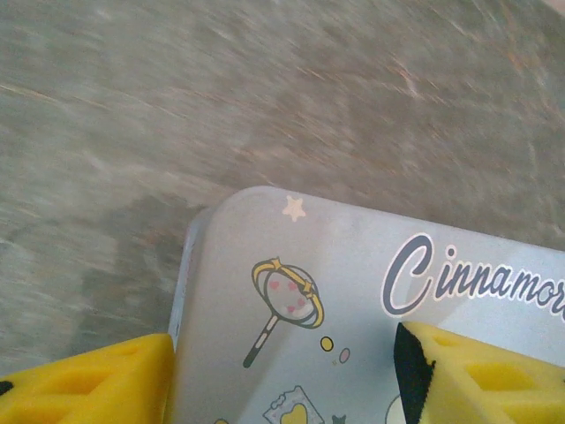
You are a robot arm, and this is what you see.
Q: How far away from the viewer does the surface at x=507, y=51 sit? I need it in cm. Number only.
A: 21.5
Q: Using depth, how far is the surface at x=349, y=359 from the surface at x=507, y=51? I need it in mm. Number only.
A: 224
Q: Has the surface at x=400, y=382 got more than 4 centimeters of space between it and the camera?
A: Yes.
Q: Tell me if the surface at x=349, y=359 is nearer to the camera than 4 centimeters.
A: No.
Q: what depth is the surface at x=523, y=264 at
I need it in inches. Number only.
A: 4.3
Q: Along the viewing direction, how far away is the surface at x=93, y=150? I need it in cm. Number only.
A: 13.5
